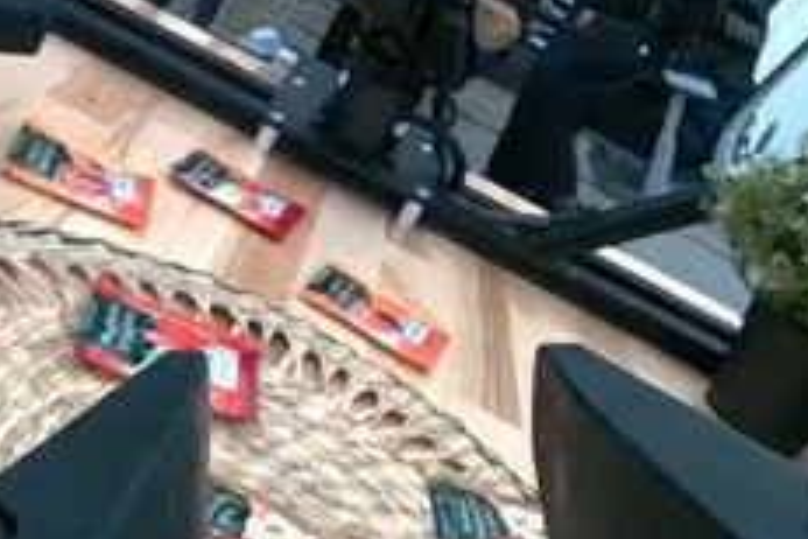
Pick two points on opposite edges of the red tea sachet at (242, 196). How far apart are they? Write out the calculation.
Physical size ≈ 7.4 cm
Edges: (180, 163), (294, 224)
Size in pixels = √((294 - 180)² + (224 - 163)²) = 129 px
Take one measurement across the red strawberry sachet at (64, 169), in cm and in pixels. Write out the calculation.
Physical size ≈ 7.5 cm
Edges: (10, 145), (148, 206)
Size in pixels = √((148 - 10)² + (206 - 145)²) = 151 px
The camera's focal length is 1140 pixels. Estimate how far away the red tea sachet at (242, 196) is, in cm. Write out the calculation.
Depth = focal length · physical size / size in pixels = 1140 · 7.4 / 129 = 65.4 cm
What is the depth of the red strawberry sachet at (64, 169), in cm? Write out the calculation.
Depth = focal length · physical size / size in pixels = 1140 · 7.5 / 151 = 56.6 cm
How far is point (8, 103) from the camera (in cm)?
61.7
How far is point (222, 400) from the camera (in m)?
0.439
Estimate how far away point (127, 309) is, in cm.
46.8
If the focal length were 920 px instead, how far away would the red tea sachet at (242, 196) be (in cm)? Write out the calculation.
Depth = focal length · physical size / size in pixels = 920 · 7.4 / 129 = 52.8 cm
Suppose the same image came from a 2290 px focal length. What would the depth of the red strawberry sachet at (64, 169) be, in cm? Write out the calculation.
Depth = focal length · physical size / size in pixels = 2290 · 7.5 / 151 = 113.7 cm
